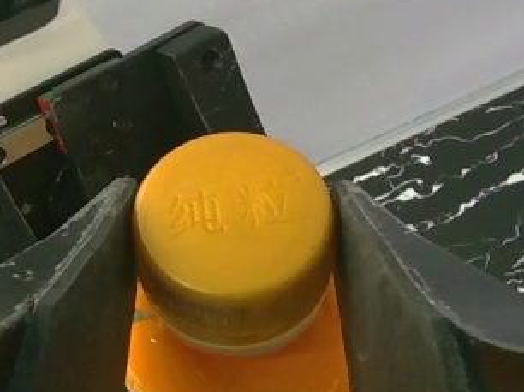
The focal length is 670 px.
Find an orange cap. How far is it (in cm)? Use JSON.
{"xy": [235, 228], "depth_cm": 12.6}
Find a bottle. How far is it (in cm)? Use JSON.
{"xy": [238, 365], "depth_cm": 13.4}
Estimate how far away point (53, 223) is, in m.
0.22
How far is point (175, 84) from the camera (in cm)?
21.8
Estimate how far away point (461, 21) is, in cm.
75.4
